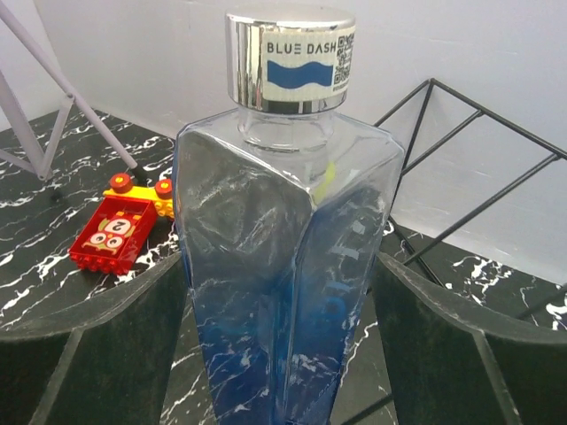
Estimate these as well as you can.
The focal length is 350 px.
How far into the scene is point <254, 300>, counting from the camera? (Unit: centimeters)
10.8 cm
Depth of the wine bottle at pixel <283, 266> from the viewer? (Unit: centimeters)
9.8 cm
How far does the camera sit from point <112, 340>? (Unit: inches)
3.2 in
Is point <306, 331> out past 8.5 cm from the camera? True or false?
true
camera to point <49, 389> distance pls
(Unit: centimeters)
6.1 cm
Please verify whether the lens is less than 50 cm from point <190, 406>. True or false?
true
